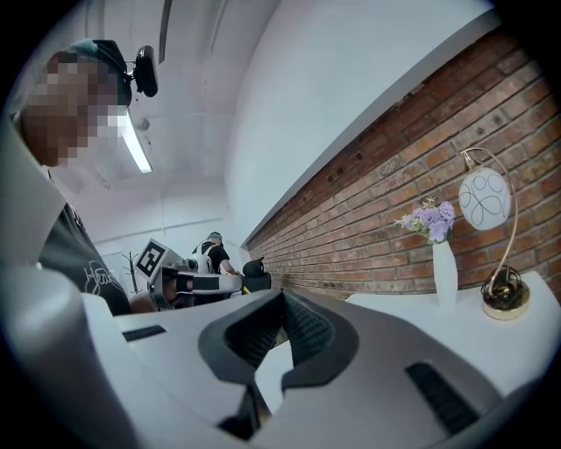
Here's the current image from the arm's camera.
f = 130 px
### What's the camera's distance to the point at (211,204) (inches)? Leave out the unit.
109.8

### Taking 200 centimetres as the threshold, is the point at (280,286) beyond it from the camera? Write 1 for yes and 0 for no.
0

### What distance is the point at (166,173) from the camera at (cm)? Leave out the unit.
216.2

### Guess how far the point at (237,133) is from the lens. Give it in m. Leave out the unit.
1.548

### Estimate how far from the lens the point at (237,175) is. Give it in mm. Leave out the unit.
1797

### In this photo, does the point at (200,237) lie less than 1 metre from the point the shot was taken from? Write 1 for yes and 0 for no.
0

